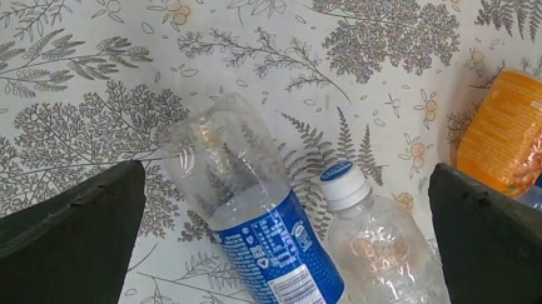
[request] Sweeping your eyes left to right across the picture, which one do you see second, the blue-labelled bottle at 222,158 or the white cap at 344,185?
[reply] the white cap
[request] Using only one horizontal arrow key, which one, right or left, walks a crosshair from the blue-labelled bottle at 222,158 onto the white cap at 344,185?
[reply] right
